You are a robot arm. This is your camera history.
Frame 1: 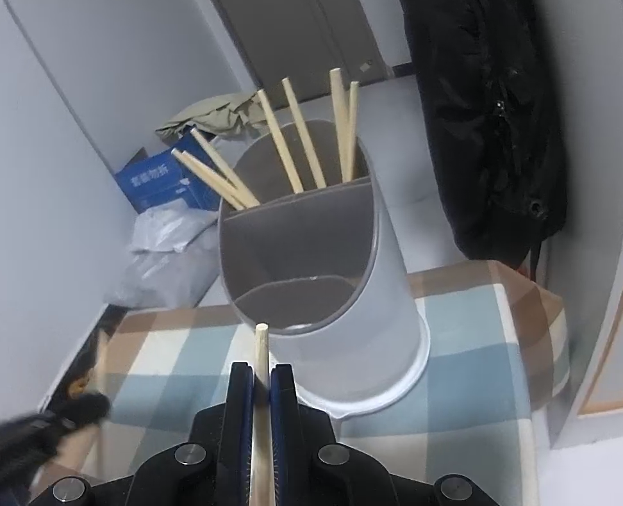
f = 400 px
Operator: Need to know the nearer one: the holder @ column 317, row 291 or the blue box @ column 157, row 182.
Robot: The holder.
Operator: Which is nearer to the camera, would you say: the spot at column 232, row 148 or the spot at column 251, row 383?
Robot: The spot at column 251, row 383.
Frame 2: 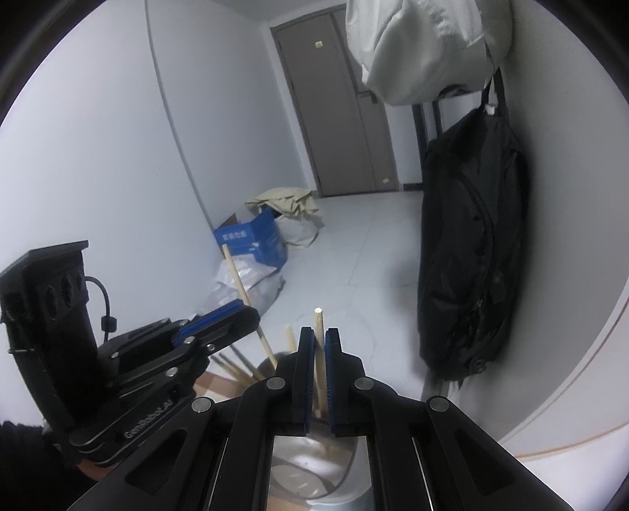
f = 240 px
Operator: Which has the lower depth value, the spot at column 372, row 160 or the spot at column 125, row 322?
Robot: The spot at column 125, row 322.
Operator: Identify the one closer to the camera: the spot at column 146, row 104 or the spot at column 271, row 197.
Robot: The spot at column 146, row 104.
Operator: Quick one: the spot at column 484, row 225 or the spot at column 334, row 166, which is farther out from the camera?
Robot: The spot at column 334, row 166.
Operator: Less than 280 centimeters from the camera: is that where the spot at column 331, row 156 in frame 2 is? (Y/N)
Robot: Y.
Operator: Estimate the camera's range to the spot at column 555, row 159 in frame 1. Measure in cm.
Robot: 35.6 centimeters.
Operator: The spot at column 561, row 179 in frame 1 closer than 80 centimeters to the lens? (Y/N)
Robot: Y.
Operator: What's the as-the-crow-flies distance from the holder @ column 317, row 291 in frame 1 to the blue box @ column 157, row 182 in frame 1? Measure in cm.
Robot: 113.1 centimeters.
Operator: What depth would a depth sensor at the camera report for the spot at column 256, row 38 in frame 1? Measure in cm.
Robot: 199.3 centimeters.
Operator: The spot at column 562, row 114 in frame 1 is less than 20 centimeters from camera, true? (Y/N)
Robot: N.
